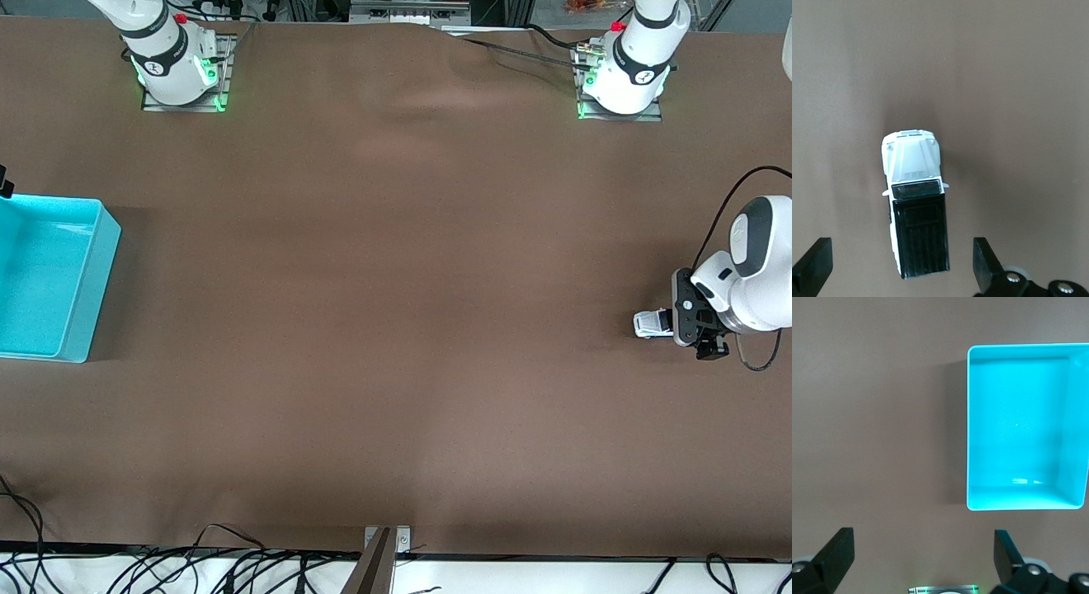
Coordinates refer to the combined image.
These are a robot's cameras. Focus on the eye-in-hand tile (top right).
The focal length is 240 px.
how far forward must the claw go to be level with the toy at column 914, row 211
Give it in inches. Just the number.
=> 1.0
